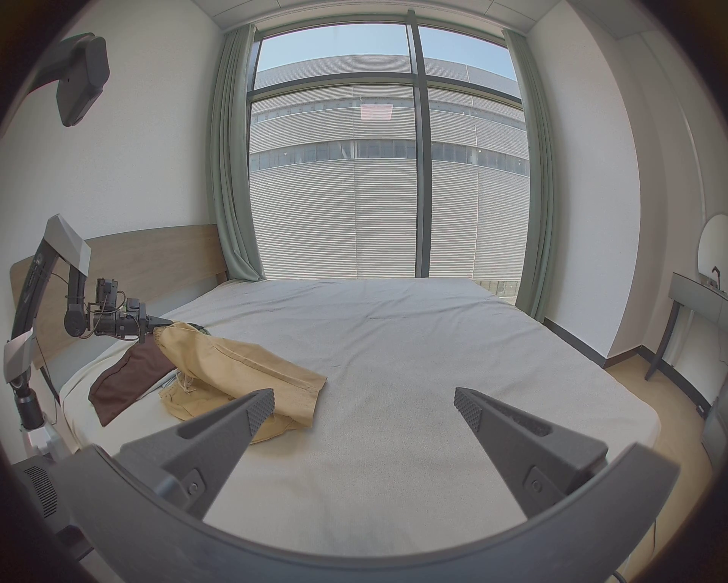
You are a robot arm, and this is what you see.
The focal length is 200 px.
Depth to the spot at pixel (232,185), please.
A. 119.3cm
B. 280.0cm
C. 182.7cm
Answer: A
Is the spot at pixel (379,451) nearer to the camera than the spot at pixel (276,127), or the other way round?
A. the spot at pixel (379,451)
B. the spot at pixel (276,127)
Answer: A
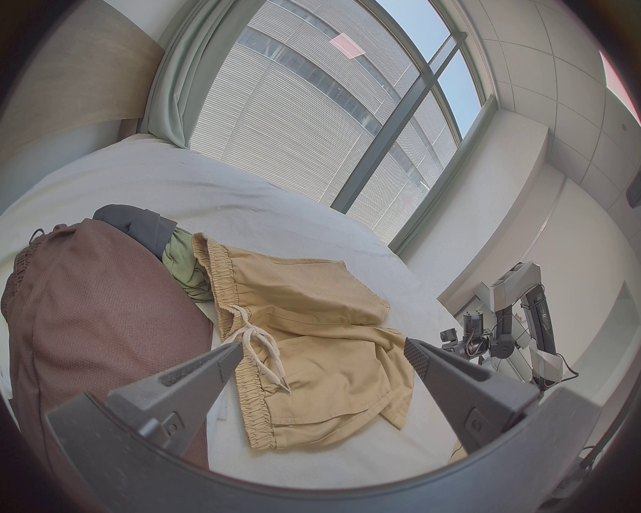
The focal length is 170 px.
Depth to the spot at pixel (264,313), please.
A. 24.3cm
B. 14.0cm
Answer: A
Is the spot at pixel (301,347) nearer to the camera than the spot at pixel (427,370), or the other way round?
A. the spot at pixel (427,370)
B. the spot at pixel (301,347)
Answer: A
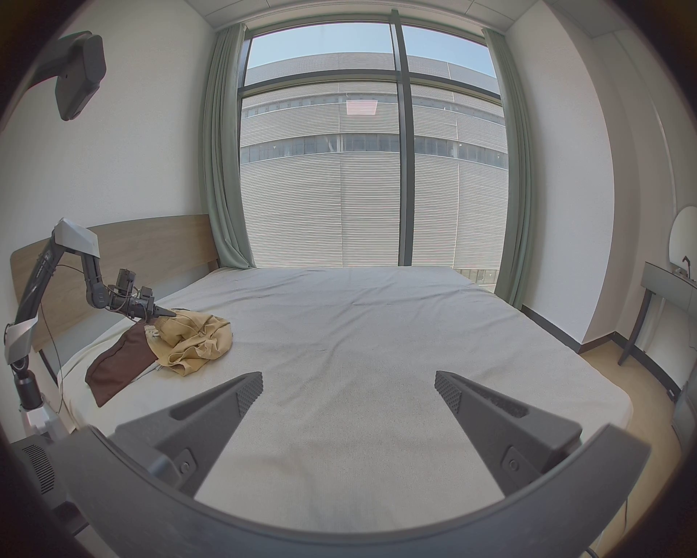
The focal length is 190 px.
Depth to the spot at pixel (308,288), please.
A. 102.3cm
B. 50.6cm
Answer: A
Is the spot at pixel (495,156) nearer to the camera than the spot at pixel (353,429), or the other way round?
A. the spot at pixel (353,429)
B. the spot at pixel (495,156)
Answer: A
